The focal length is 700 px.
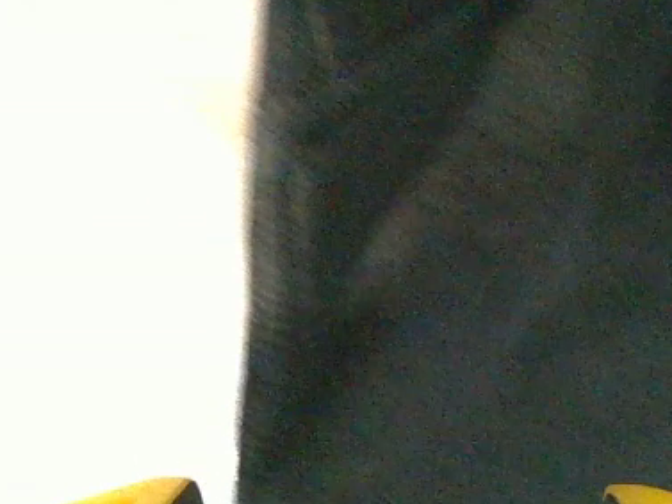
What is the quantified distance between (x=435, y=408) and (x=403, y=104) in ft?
0.223

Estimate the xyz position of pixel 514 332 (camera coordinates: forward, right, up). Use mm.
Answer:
(152, 39, -18)

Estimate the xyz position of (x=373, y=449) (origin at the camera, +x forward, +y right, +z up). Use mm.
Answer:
(159, 9, -45)

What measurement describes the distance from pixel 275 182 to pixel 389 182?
0.074 feet

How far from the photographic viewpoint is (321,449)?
0.157m

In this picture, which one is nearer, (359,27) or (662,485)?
(359,27)

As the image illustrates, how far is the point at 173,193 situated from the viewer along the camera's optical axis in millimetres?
141

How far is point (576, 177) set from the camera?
14.3 cm

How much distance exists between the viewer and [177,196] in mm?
141

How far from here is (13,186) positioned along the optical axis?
0.138 m

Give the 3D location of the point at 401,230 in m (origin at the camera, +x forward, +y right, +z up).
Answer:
(0.144, 0.014, 0.004)

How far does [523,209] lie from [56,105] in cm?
9.3

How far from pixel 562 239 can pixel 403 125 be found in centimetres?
4.3

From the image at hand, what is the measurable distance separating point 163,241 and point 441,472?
8.1 cm

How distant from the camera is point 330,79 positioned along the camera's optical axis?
0.131m

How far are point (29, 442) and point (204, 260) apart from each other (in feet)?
0.181

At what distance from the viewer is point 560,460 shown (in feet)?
0.534

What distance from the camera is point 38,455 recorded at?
0.507ft

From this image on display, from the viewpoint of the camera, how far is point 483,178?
14.2 cm
